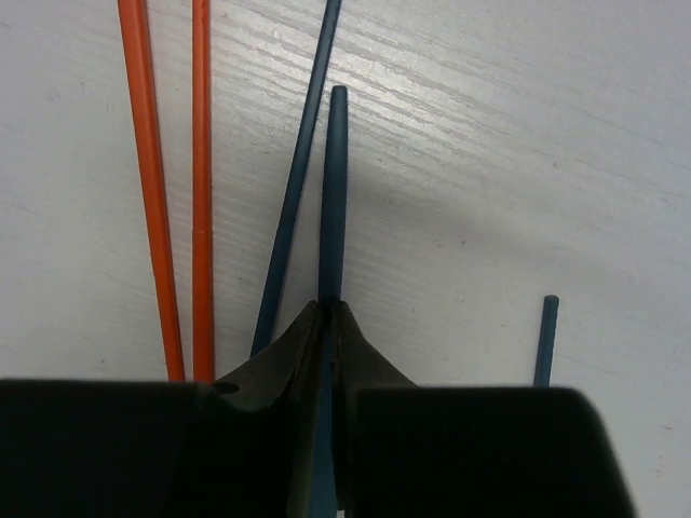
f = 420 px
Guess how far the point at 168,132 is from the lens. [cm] About 13.6 cm
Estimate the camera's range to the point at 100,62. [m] About 0.130 m
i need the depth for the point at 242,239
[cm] About 14.6 cm
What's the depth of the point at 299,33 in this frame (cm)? About 13.0 cm
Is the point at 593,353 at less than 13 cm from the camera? No
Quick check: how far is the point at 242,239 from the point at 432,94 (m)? About 0.079 m
